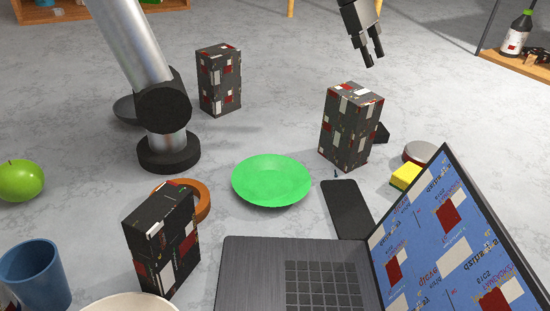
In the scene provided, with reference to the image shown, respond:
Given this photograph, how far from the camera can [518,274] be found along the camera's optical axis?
330 millimetres

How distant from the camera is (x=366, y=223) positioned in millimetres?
643

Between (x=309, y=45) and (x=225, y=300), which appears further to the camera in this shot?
(x=309, y=45)

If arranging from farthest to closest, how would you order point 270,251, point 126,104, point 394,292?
point 126,104 > point 270,251 > point 394,292

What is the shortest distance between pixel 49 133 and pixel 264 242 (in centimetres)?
58.5

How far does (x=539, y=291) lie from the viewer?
307 millimetres

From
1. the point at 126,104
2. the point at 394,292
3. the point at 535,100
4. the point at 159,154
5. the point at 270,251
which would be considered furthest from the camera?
the point at 535,100

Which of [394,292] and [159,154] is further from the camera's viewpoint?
[159,154]

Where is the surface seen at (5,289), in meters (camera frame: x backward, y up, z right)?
(-0.458, -0.172, -0.347)

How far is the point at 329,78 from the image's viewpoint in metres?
1.140

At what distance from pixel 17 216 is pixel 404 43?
1.390 metres

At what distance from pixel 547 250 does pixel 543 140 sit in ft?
1.349

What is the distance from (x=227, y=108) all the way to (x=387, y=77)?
567 millimetres

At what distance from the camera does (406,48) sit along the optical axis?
1389mm

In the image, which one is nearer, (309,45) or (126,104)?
(126,104)

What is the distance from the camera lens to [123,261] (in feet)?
1.844

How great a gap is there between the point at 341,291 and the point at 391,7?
68.37 inches

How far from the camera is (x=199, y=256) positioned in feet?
1.845

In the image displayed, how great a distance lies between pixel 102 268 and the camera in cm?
55.0

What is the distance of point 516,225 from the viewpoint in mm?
670

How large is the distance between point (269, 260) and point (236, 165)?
0.258 meters

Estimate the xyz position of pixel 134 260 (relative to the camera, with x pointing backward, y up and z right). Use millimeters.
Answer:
(-469, -139, -185)

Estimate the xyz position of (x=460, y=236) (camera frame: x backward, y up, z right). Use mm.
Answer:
(-408, -93, 212)
